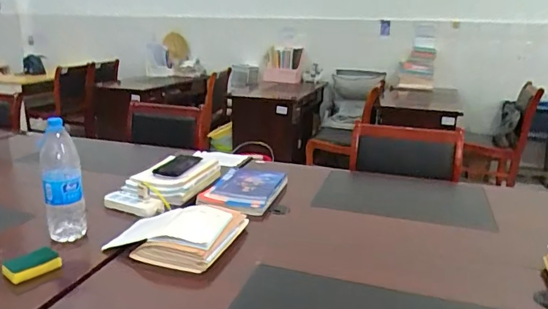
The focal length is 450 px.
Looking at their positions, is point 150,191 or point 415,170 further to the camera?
point 415,170

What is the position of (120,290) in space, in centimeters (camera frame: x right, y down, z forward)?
(-34.9, 30.9, 102.5)

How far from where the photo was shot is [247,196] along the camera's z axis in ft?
4.628

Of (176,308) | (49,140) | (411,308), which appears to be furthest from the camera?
(49,140)

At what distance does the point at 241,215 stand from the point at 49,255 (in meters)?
0.478

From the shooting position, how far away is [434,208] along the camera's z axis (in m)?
1.391

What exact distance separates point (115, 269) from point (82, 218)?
24.5 centimetres

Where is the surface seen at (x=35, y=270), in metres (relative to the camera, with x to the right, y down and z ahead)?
(-0.534, 0.260, 1.009)

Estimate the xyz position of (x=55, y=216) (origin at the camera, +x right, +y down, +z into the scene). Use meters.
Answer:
(-0.585, 0.166, 1.208)

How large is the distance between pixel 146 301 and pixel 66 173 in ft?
1.336

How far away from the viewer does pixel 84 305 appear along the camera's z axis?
1002 millimetres

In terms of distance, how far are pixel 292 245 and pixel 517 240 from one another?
2.388ft

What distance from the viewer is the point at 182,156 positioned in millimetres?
1759

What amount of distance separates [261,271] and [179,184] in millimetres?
567

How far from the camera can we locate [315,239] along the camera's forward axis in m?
1.286

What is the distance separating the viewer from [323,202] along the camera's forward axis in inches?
68.61

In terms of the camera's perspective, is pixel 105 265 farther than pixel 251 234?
No

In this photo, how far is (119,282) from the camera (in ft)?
3.403

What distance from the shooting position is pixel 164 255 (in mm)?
1053

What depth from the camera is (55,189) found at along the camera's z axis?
113.7 centimetres

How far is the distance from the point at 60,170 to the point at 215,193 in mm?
474

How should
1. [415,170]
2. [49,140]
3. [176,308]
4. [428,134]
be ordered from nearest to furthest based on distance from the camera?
1. [176,308]
2. [49,140]
3. [428,134]
4. [415,170]

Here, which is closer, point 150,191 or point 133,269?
point 133,269
